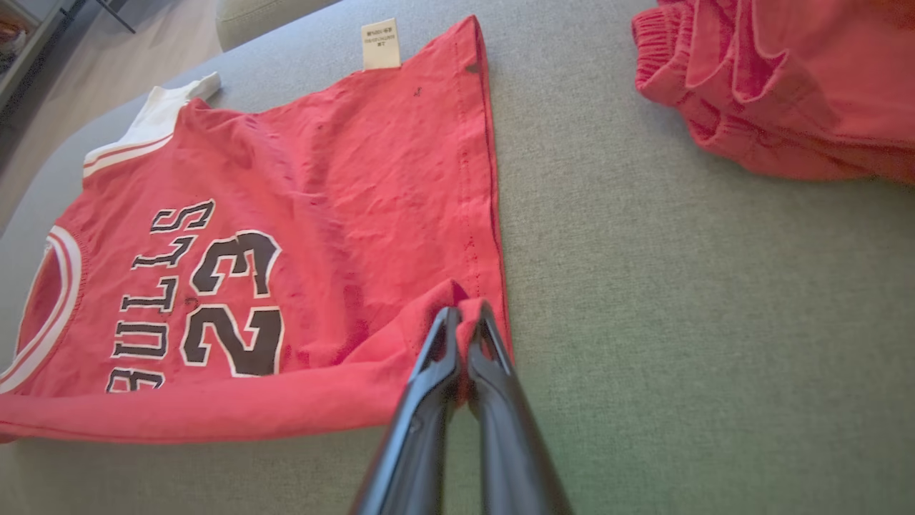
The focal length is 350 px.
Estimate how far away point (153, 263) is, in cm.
25.8
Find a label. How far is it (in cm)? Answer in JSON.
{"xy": [379, 43], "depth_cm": 24.2}
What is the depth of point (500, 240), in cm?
18.4
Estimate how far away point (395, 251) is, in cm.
19.7
